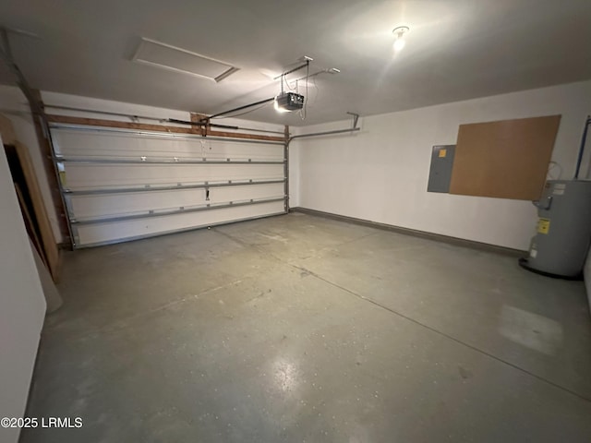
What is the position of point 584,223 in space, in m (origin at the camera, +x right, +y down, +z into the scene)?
(3.34, 0.03, 2.70)

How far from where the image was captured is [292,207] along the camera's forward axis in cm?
708

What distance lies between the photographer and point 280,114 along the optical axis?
5.07 m

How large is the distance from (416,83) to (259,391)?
368cm

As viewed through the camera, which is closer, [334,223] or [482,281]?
[482,281]

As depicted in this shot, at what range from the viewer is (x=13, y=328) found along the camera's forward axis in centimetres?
134

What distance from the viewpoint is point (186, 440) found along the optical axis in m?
1.18

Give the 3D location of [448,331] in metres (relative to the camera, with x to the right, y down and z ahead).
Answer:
(1.29, 0.93, 1.97)

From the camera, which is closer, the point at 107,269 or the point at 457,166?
the point at 107,269

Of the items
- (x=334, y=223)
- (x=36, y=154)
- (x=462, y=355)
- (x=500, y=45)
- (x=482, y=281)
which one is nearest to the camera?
(x=462, y=355)

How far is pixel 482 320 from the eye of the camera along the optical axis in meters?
2.10

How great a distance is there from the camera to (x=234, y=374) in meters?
1.57

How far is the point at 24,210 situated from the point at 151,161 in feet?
7.17

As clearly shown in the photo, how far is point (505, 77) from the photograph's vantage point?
2.79 meters

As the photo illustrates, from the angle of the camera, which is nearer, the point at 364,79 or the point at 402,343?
the point at 402,343

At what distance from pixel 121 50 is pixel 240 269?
8.50 ft

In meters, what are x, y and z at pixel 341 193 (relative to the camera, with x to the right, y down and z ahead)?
(1.16, -0.72, 5.95)

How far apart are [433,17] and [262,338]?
8.85 feet

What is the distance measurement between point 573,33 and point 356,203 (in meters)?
4.02

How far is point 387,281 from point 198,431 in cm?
234

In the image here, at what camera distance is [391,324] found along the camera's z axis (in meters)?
2.07

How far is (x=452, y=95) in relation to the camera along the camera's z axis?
139 inches

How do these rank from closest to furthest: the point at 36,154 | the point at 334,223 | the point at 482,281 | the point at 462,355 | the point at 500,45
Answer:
the point at 462,355
the point at 500,45
the point at 482,281
the point at 36,154
the point at 334,223
